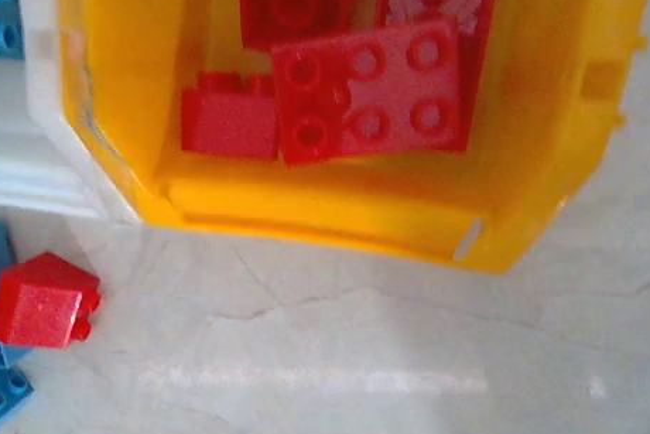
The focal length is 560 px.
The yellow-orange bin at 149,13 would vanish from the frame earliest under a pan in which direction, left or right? Right
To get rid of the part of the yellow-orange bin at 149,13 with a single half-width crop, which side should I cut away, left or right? Left
